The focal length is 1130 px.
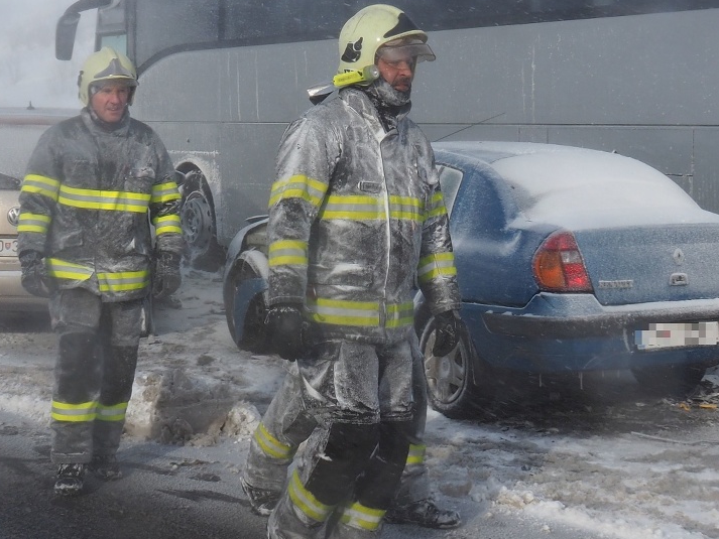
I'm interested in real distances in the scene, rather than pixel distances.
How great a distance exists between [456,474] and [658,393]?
2.45 meters

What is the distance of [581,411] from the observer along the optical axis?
7030mm

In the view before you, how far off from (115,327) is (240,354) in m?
3.17

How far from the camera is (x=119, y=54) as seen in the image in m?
5.32

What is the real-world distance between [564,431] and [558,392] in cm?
58

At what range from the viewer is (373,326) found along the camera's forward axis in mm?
3973

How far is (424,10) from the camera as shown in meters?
10.2

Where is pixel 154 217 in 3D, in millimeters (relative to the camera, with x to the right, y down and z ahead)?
(-990, -254, 5431)

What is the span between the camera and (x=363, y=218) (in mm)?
3969

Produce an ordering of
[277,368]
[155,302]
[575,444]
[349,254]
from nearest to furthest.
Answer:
[349,254] < [575,444] < [277,368] < [155,302]

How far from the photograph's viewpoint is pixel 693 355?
20.8 feet

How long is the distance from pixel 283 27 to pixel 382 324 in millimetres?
8391

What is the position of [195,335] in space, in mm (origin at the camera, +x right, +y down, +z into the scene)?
(-1352, 548, 9249)

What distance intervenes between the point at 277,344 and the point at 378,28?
117 centimetres

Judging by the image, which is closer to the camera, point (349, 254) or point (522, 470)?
point (349, 254)

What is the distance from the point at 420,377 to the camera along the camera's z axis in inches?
168

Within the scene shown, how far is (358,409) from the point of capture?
12.9 ft

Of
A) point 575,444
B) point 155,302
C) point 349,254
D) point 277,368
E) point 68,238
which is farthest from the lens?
point 155,302

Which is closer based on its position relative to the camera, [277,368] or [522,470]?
[522,470]

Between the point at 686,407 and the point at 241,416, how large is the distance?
2871 mm

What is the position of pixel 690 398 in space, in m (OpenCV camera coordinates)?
(2.15, 0.84, 7.38)

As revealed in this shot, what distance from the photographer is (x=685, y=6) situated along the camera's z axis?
8.32 meters
